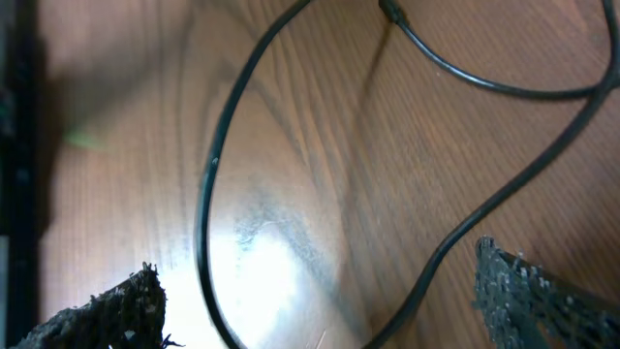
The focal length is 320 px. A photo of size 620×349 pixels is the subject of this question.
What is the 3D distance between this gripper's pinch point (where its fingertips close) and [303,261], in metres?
0.084

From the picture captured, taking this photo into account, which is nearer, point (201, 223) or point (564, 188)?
point (564, 188)

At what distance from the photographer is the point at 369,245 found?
0.172m

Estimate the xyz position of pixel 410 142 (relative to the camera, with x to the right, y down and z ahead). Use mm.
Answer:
(61, -18, 185)

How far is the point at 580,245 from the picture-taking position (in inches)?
5.97

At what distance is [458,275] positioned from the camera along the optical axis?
159mm

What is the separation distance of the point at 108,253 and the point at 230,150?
10.4 centimetres

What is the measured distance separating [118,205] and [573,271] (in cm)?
26.7

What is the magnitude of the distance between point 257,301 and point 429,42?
0.192 m

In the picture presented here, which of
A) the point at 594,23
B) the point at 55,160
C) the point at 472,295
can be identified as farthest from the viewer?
the point at 55,160

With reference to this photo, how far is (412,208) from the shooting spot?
0.570 feet

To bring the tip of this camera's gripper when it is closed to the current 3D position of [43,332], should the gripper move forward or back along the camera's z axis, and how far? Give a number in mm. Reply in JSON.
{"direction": "back", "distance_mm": 35}

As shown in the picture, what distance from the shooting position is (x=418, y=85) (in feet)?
0.640

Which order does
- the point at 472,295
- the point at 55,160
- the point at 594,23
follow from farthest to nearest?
the point at 55,160, the point at 594,23, the point at 472,295

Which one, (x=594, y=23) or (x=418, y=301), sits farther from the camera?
(x=594, y=23)

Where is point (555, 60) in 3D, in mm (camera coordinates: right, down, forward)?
(145, -66, 182)

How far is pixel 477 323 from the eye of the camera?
85mm

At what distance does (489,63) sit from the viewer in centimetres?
19.0

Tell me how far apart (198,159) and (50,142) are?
13.3 centimetres

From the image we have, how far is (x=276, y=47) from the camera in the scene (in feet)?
0.746

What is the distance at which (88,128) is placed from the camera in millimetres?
242

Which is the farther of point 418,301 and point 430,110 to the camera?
point 430,110

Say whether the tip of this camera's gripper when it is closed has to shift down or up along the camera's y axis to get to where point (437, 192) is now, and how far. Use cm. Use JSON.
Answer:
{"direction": "up", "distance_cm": 2.4}

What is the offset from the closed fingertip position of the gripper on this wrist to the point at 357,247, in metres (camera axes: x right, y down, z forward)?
(0.028, 0.006, 0.078)

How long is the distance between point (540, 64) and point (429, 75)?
0.203ft

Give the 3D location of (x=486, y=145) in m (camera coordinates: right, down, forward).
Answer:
(0.101, -0.015, 0.175)

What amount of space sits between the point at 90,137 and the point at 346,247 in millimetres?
210
